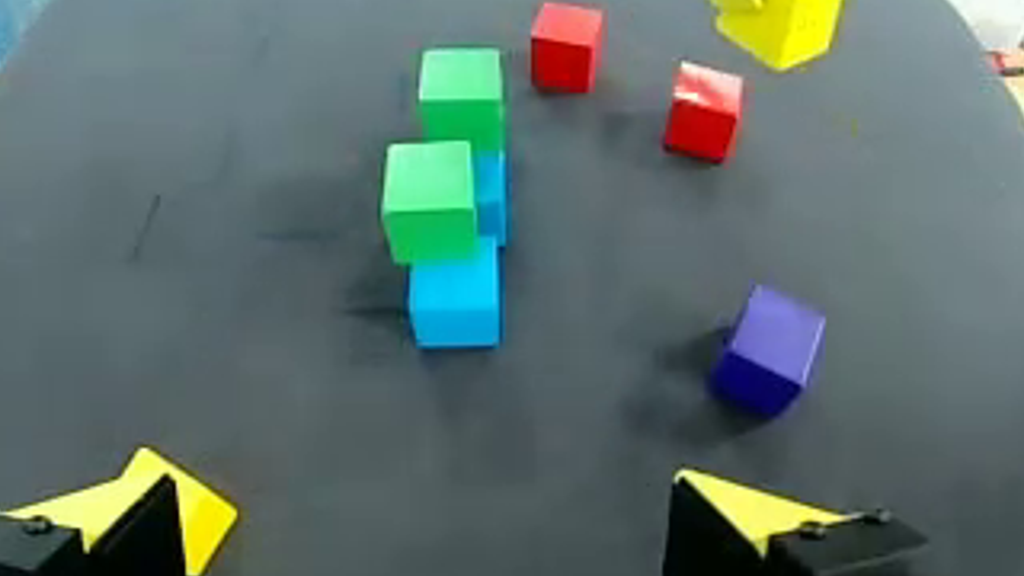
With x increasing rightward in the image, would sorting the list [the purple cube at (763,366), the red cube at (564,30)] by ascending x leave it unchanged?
no
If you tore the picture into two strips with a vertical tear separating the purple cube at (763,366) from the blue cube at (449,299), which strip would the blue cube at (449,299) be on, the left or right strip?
left
